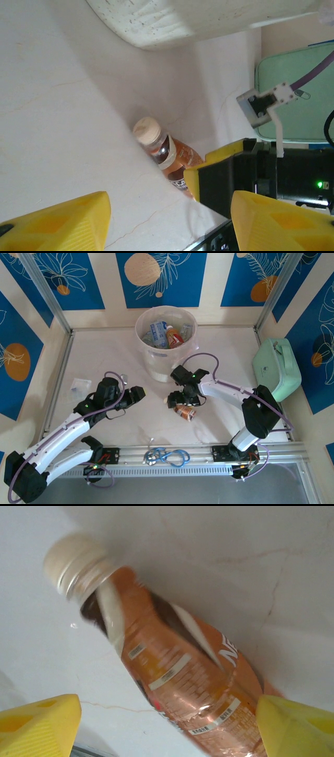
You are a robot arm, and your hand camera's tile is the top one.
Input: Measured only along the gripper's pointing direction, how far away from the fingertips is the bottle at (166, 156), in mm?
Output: ~155 mm
